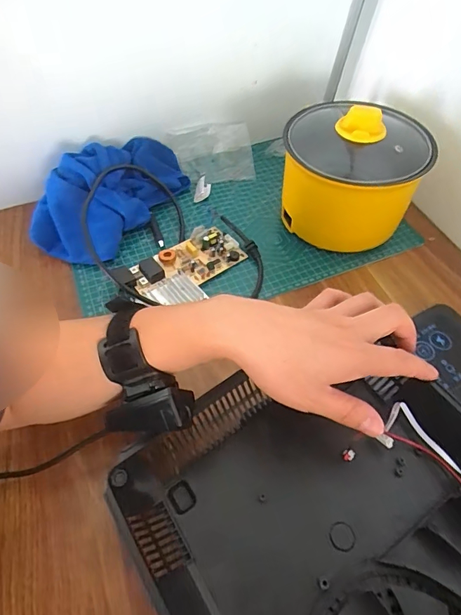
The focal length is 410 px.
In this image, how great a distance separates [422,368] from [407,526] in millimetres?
125

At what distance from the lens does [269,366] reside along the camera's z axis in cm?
30.3

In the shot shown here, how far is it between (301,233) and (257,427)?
0.887 feet

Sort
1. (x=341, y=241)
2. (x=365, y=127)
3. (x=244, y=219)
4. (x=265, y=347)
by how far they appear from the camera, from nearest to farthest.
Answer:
(x=265, y=347)
(x=365, y=127)
(x=341, y=241)
(x=244, y=219)

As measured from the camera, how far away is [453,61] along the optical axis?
69.0 cm

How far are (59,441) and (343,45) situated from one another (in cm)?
64.8

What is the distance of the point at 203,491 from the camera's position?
0.379m

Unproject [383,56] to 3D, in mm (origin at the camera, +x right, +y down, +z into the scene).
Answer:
(248, -408, 646)

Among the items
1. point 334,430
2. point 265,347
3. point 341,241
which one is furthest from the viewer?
point 341,241

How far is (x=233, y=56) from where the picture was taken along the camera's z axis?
53.3 cm

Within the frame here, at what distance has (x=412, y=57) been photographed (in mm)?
669

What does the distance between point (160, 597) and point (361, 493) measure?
0.177 metres

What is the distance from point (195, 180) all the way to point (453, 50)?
0.494 metres

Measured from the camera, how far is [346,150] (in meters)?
0.536

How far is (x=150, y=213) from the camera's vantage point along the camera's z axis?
57.3 centimetres

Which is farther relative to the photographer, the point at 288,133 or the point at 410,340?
the point at 288,133

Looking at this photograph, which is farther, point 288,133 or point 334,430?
point 288,133

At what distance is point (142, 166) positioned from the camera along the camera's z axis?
582 mm

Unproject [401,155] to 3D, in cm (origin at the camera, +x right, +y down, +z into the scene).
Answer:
(22.8, -20.4, 54.6)

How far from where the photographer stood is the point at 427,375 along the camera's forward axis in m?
0.355

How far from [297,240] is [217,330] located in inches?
12.30

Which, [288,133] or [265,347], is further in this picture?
[288,133]

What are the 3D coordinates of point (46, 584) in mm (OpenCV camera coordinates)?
(-145, 216, 341)
